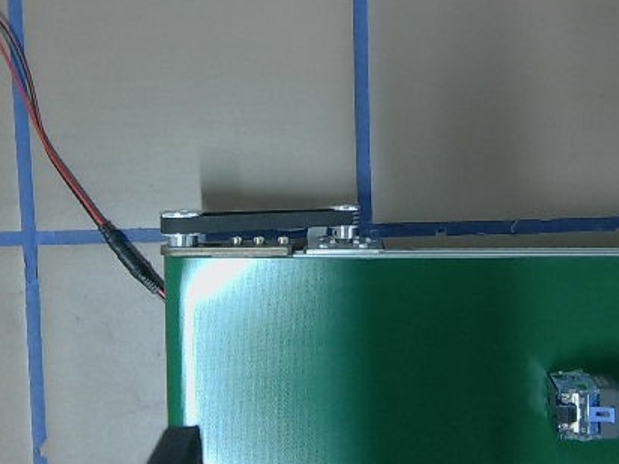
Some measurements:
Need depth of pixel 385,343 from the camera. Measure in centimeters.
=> 42.7cm
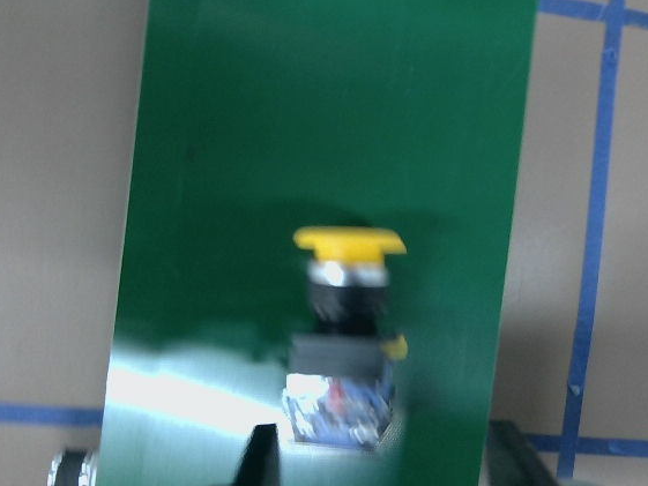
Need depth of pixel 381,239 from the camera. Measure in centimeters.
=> 19.8cm
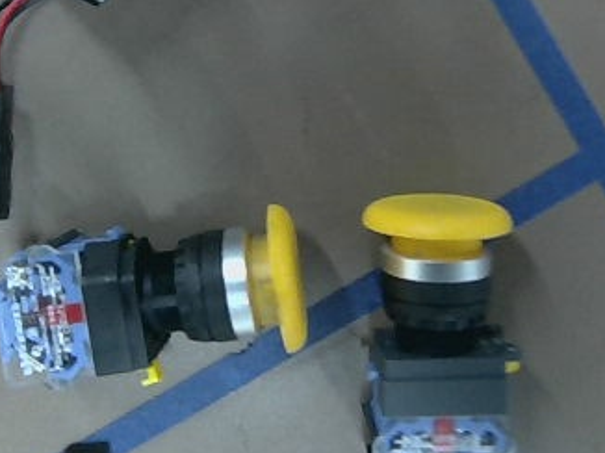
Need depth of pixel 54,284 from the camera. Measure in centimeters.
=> 21.8cm
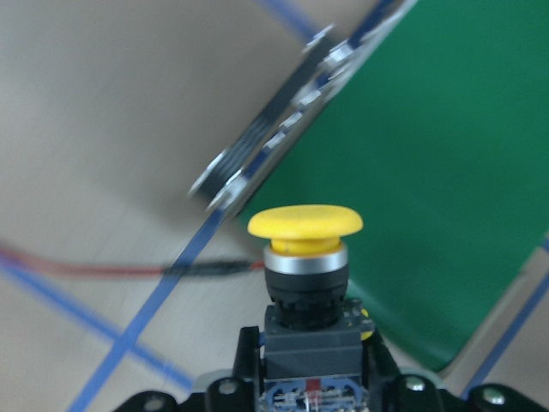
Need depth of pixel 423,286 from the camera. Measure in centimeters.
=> 23.5cm
